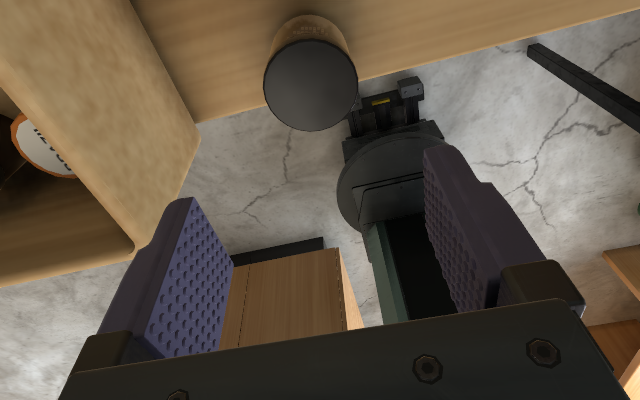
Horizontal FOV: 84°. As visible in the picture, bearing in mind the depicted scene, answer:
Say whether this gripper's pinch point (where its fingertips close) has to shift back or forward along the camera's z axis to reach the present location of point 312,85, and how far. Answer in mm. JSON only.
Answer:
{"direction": "forward", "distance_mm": 83}

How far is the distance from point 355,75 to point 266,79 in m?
0.05

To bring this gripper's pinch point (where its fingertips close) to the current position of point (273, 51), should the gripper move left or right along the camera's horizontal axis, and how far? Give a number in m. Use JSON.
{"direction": "left", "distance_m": 0.027}

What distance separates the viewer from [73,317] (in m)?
2.00

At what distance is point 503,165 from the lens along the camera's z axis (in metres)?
1.45

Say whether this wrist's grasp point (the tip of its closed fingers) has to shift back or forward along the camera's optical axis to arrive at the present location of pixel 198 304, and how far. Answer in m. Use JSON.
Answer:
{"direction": "back", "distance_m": 0.021}

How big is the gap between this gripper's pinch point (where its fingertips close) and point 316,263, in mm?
1443

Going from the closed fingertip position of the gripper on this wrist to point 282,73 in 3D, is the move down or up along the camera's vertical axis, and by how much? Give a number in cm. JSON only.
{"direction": "up", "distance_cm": 7.8}

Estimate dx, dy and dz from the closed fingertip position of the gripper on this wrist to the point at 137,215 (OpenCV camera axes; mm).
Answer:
(-97, 4, 62)

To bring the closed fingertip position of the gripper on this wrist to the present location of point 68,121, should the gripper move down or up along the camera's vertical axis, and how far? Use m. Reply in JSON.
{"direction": "up", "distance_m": 0.040}

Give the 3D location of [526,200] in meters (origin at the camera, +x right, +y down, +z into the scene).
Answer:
(0.903, 0.002, 1.570)

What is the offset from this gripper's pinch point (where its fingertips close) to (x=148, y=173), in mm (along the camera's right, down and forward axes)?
(-100, -20, 80)

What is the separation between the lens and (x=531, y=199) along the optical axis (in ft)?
5.14

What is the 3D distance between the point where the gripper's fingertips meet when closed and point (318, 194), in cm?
137.2

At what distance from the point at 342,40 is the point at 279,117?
6.5cm

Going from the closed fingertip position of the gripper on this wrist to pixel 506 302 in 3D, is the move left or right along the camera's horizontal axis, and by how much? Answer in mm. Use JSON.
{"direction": "right", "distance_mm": 40}

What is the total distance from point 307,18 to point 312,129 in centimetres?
7.4

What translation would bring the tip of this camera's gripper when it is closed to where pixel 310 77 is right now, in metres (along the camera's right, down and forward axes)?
(-0.005, -0.077, 0.080)

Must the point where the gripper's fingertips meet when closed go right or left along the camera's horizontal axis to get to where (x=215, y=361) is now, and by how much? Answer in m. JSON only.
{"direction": "left", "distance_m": 0.018}

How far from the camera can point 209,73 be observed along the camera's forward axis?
0.27 m
